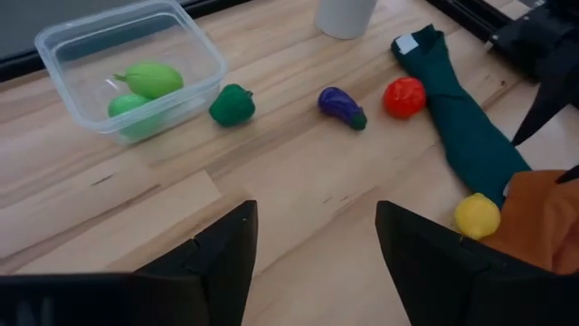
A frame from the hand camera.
### What move do the gripper fingers need, in their own frame, to reach the white pot at (342,14)?
[A] right: 7 cm / up: 12 cm / forward: 42 cm [B] left: 7 cm / up: 12 cm / forward: 42 cm [C] left: 7 cm / down: 12 cm / forward: 42 cm [D] right: 7 cm / down: 12 cm / forward: 42 cm
[A] right: 7 cm / up: 12 cm / forward: 42 cm

### in gripper frame, up/down to the light green fruit at (154,80)?
[A] up: 3 cm [B] down: 3 cm
[A] up: 3 cm

### How far is the fingertip position from the yellow lemon at (477,213)?
[A] 43 cm [B] 29 cm [C] 63 cm
[B] 29 cm

### sideways offset the light green fruit at (154,80) vs gripper
[A] left: 18 cm [B] right: 18 cm
[A] left: 18 cm

### How far does the hand have to reach forward to get level with the light green fruit at (154,80)?
[A] 17 cm [B] 27 cm
[B] 27 cm

